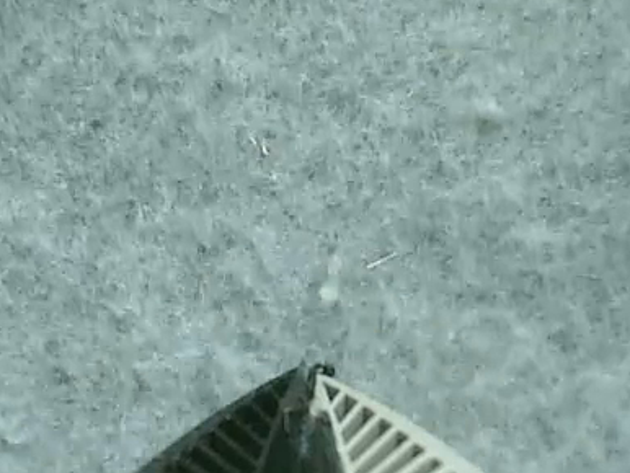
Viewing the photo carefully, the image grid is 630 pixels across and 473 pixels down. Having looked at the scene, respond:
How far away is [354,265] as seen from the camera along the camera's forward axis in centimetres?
14.2

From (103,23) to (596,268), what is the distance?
11.4 cm

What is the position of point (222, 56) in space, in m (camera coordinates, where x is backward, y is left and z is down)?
(-0.157, 0.019, -0.038)

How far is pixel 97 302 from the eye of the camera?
14.9 centimetres

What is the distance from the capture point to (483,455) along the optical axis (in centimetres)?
13.1

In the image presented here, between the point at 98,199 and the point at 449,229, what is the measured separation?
0.072 metres

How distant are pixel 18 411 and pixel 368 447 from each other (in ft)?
0.255

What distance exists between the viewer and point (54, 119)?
0.526 feet

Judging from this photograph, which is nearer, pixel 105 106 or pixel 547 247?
pixel 547 247

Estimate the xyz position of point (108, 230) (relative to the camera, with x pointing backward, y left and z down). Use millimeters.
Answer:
(-153, 42, -1)

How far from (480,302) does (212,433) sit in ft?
0.187

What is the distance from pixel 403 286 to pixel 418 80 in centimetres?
4.2

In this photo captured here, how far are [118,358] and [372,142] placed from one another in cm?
6.6

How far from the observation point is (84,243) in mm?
153

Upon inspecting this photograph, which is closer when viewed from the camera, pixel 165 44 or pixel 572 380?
pixel 572 380

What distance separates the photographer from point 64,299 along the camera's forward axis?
151 millimetres

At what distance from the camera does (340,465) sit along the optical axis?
10.4 centimetres

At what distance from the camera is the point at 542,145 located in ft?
0.466

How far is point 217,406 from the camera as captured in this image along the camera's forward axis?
0.141 m

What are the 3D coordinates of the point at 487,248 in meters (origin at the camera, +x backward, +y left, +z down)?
(-0.139, -0.033, 0.002)
